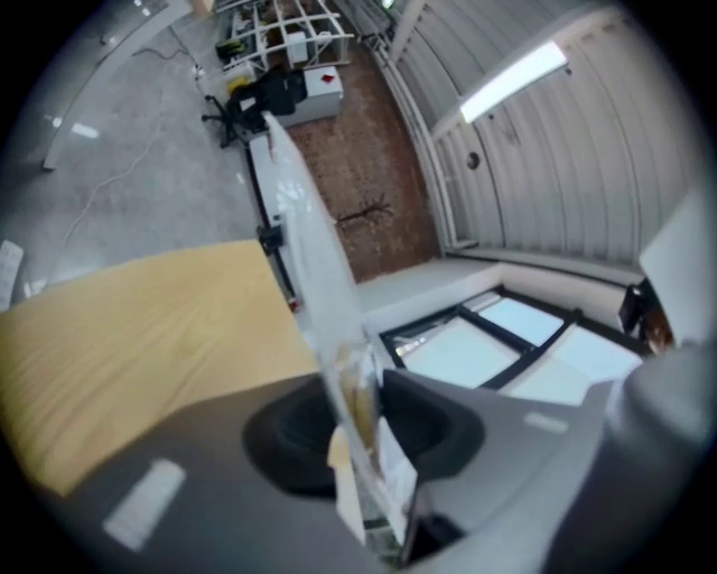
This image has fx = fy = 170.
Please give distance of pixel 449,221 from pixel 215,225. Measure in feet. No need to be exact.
About 9 ft.

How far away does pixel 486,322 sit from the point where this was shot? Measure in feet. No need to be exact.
About 4 ft.

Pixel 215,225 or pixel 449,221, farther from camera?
Pixel 449,221.

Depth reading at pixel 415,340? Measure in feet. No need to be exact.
About 5 ft.

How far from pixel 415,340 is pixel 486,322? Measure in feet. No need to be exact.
About 2 ft.

